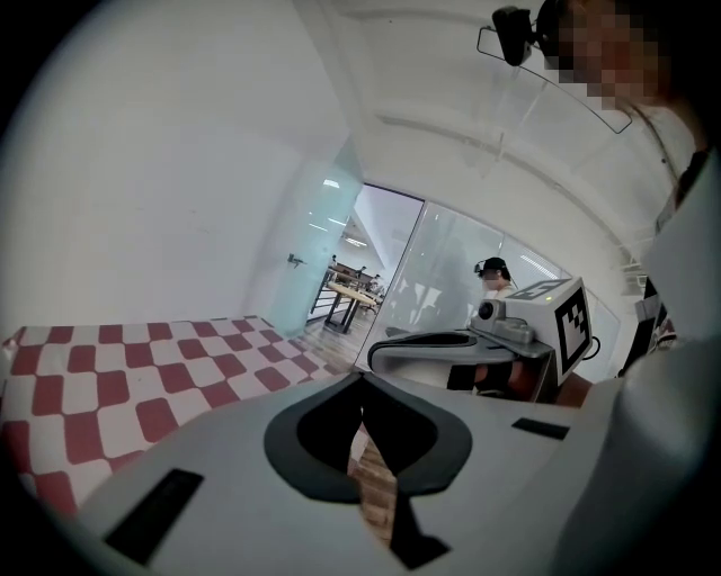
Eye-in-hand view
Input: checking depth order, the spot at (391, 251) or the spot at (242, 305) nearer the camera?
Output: spot at (242, 305)
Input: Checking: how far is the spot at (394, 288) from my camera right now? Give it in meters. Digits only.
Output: 2.08
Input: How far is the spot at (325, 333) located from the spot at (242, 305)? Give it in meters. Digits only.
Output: 1.72
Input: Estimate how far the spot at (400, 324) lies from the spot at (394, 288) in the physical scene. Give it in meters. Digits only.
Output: 0.46
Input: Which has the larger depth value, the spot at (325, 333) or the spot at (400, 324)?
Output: spot at (325, 333)
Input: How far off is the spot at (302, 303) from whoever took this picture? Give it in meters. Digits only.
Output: 2.05
